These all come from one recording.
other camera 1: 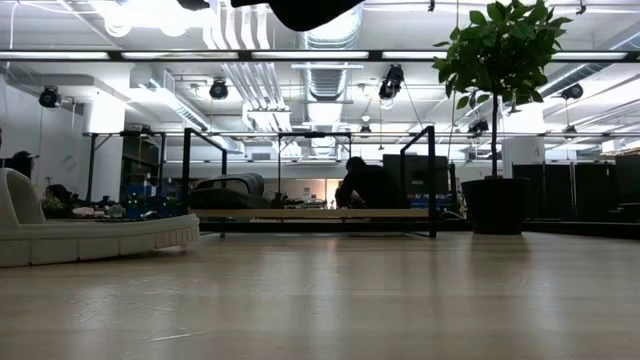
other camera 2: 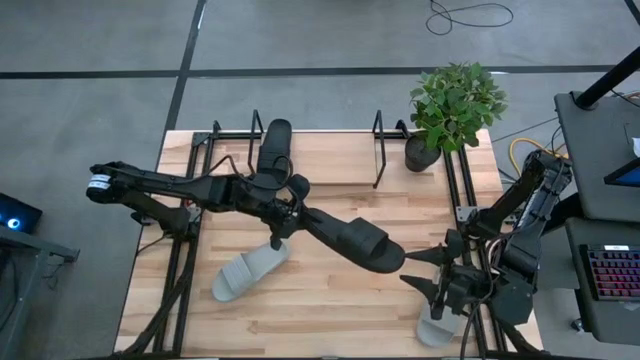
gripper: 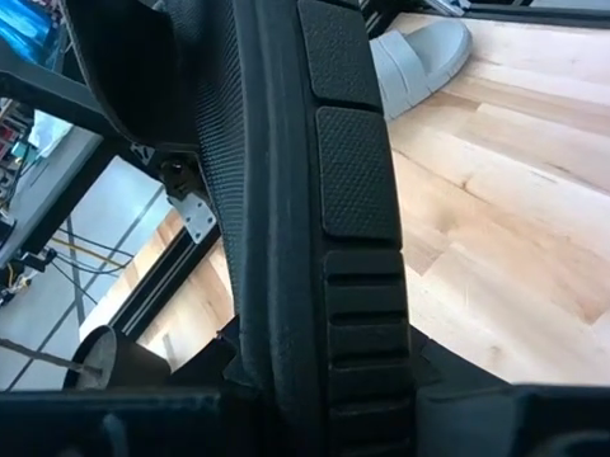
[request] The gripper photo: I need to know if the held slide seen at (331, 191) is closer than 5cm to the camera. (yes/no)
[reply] no
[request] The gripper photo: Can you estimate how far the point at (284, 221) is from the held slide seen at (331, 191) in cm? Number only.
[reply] 1.0
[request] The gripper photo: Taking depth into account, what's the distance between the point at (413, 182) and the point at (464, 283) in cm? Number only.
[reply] 13.0
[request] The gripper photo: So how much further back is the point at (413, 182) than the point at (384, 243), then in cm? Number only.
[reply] 37.9
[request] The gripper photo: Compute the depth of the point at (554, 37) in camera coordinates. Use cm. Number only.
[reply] 42.3
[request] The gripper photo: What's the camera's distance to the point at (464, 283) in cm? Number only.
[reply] 36.6
